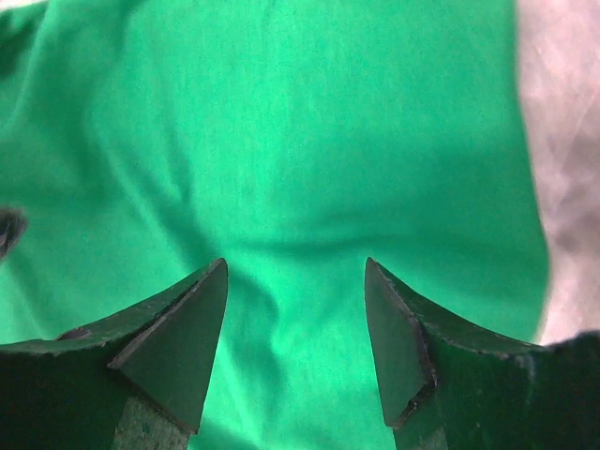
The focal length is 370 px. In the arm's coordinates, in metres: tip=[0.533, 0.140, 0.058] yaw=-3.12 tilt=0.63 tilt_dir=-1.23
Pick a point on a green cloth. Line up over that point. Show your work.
Green cloth: pixel (294, 140)
Where the gripper would land: (313, 241)
Error right in the picture ≈ -0.009 m
Error up in the picture ≈ 0.049 m
Picture right, in the arm's axes = (cos(yaw), sin(yaw)) = (cos(-3.12), sin(-3.12)) = (-1.000, -0.022)
Picture up, in the arm's axes = (-sin(yaw), cos(yaw)) = (0.022, -1.000)
Move = error right · picture right + error up · picture up = -0.009 · (-1.000, -0.022) + 0.049 · (0.022, -1.000) = (0.010, -0.049) m
Goal = tip + move = (0.533, 0.140) + (0.010, -0.049) = (0.543, 0.091) m
Length of the move = √(0.010² + (-0.049)²) = 0.050 m
Lined up before the move (within 0.02 m)? 0.050 ≥ 0.02, so no
